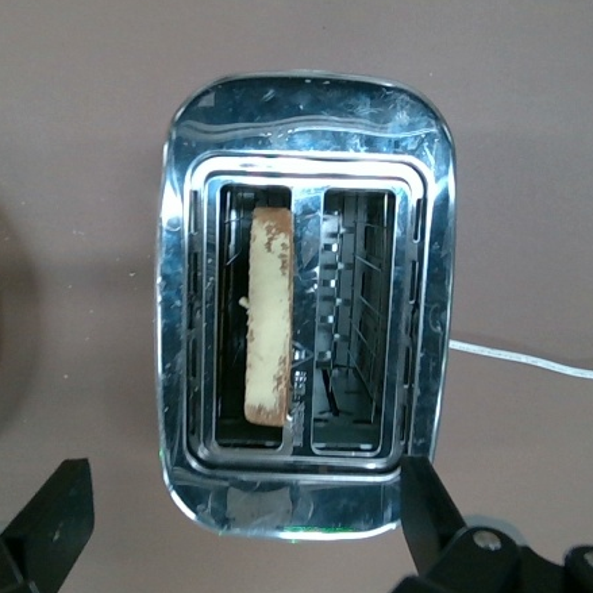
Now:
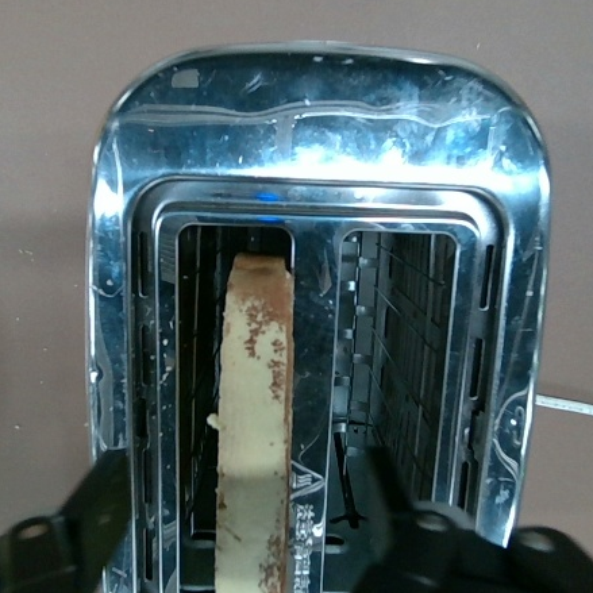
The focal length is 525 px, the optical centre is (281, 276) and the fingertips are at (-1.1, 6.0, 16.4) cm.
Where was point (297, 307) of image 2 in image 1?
[295, 237]
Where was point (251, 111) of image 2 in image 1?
[266, 113]
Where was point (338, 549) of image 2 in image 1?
[323, 424]
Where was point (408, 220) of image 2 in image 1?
[366, 181]
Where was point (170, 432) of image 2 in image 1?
[211, 323]
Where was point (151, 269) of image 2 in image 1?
[201, 214]
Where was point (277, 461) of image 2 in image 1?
[284, 310]
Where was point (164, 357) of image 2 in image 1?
[208, 272]
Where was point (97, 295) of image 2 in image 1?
[165, 230]
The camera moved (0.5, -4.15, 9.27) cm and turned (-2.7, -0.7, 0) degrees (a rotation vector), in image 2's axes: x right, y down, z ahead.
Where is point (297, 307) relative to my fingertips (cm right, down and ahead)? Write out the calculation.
Same point in image 1: (295, 237)
Lens distortion: small
Corrected for the turn = (295, 237) rotated by (2.7, 0.7, 0) degrees = (302, 212)
Disparity in y = 212 - 307 = -95 px
Pixels from centre = 212 - 276 = -64 px
Depth = (focal length * move down - pixels from centre * move ahead) / disparity = (525 * (-4.15) - (-64) * 9.27) / (-95) = (-2178.75 - (-593.28)) / (-95) = -1585.47 / (-95) = 16.7 cm
Right of the camera = (x - centre x) * depth / focal length = (297 - 281) * 16.7 / 525 = 0.5 cm
Down from the camera = (y - centre y) * depth / focal length = (307 - 276) * 16.7 / 525 = 1.0 cm
From the fingertips = (right, down, depth) - fingertips = (0.5, 1.0, 16.7) - (-1.1, 6.0, 16.4) = (1.6, -5.0, 0.3) cm
Would closing now pinch that exact spot? no
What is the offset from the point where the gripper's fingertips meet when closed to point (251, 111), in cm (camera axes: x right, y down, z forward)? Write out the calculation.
Same point in image 1: (266, 113)
Lens distortion: small
Corrected for the turn = (266, 113) rotated by (2.7, 0.7, 0) degrees = (272, 86)
Disparity in y = 86 - 111 = -25 px
Pixels from centre = 86 - 276 = -190 px
Depth = (focal length * move down - pixels from centre * move ahead) / disparity = (525 * (-4.15) - (-190) * 9.27) / (-25) = (-2178.75 - (-1761.3)) / (-25) = -417.45 / (-25) = 16.7 cm
Right of the camera = (x - centre x) * depth / focal length = (251 - 281) * 16.7 / 525 = -1.0 cm
Down from the camera = (y - centre y) * depth / focal length = (111 - 276) * 16.7 / 525 = -5.2 cm
From the fingertips = (right, down, depth) - fingertips = (-1.0, -5.2, 16.7) - (-1.1, 6.0, 16.4) = (0.1, -11.2, 0.3) cm
Would closing now pinch that exact spot? no
